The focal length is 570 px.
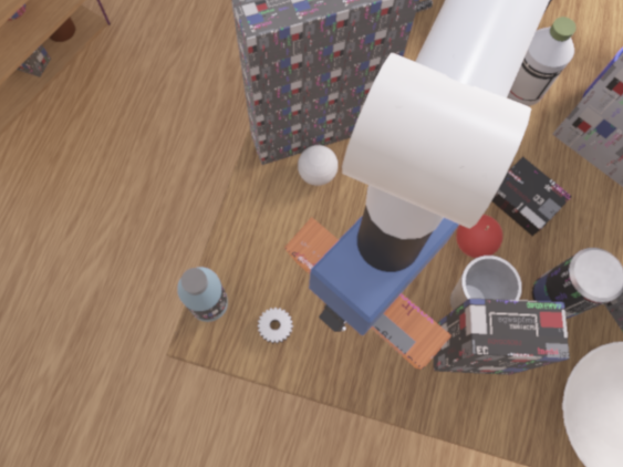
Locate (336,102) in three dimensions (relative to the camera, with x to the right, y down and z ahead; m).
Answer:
(0.033, -0.172, 0.753)

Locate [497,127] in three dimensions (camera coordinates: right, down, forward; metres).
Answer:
(0.079, -0.045, 0.246)

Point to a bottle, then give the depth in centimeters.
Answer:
[543, 62], 79.6 centimeters

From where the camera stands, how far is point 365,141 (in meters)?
0.256

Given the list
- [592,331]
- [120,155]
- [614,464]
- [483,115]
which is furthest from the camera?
[120,155]

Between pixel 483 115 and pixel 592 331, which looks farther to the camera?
pixel 592 331

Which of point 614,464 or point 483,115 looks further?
point 614,464

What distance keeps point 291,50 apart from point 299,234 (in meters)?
0.223

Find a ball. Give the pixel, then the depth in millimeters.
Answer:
(318, 165), 790 millimeters

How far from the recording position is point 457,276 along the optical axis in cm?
80.0

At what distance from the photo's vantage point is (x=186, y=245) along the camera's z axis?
1.516 m

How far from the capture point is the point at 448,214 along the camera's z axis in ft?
0.881

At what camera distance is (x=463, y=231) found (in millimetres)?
775

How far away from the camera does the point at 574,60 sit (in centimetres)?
92.2

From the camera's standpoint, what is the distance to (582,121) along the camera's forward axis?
0.813 m

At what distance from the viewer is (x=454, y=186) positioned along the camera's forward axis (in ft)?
0.828

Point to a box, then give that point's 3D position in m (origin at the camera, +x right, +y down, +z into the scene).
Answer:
[529, 196], at (0.305, -0.052, 0.808)

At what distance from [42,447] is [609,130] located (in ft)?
4.418

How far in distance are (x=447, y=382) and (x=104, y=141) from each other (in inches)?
48.67

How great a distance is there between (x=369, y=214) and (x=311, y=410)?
1.134 m
